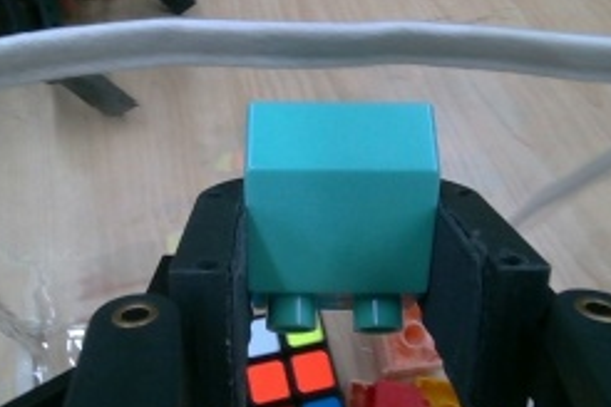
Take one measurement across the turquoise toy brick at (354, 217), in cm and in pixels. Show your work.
Real span ≈ 3.2 cm
Edges: (247, 217), (433, 217)
Apparent span = 433 - 247 = 186 px
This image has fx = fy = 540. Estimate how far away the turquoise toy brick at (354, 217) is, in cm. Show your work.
Distance = focal length × real span / apparent span = 540 × 3.2 / 186 = 9.3 cm
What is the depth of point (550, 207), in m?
0.322
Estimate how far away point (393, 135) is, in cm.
9.6
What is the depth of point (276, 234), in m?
0.095
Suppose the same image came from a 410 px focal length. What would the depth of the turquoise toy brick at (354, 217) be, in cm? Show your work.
Distance = focal length × real span / apparent span = 410 × 3.2 / 186 = 7.1 cm
